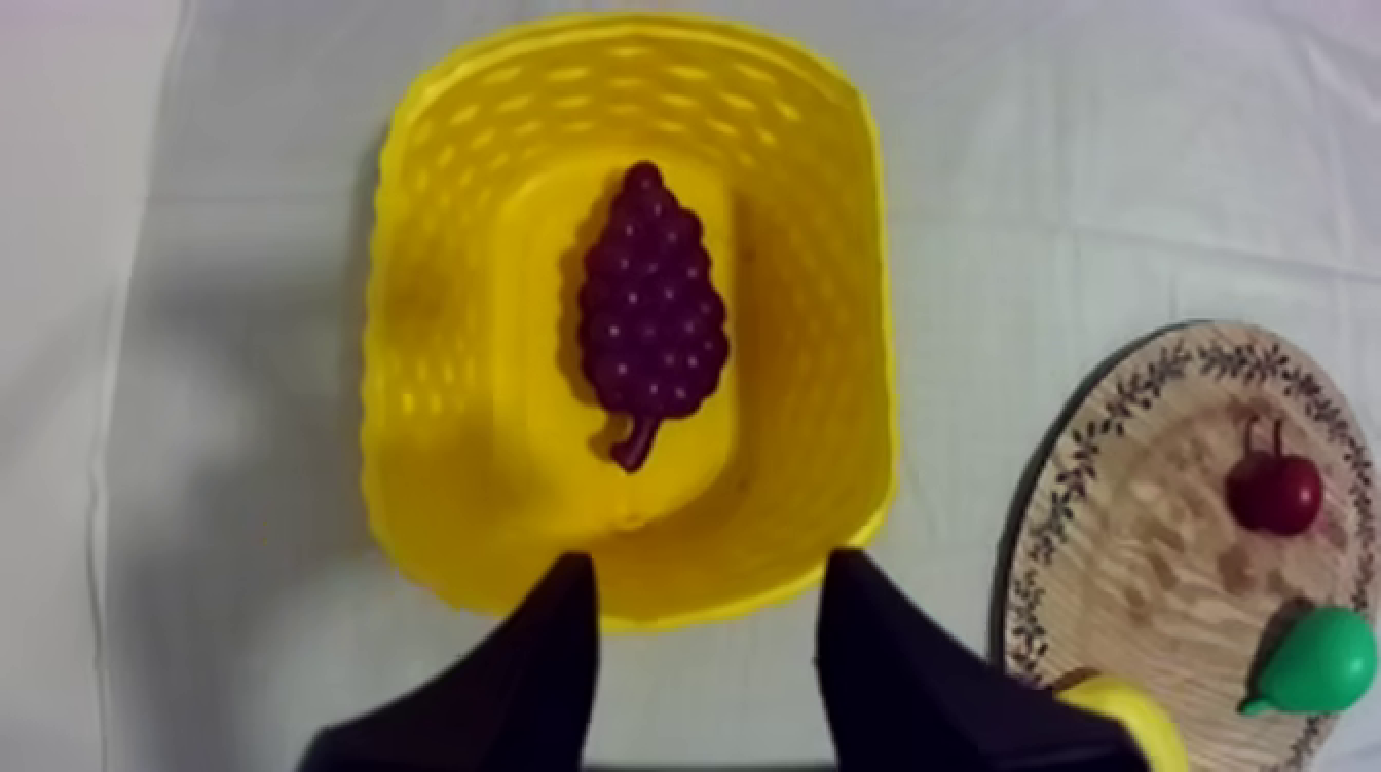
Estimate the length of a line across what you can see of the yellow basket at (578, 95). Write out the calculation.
Real span ≈ 19.2 cm
Edge pixels: (368, 321), (888, 321)
Span in pixels = 888 − 368 = 520 px
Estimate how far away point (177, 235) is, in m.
0.382
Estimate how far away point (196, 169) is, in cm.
38.6
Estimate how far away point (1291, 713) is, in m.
0.384
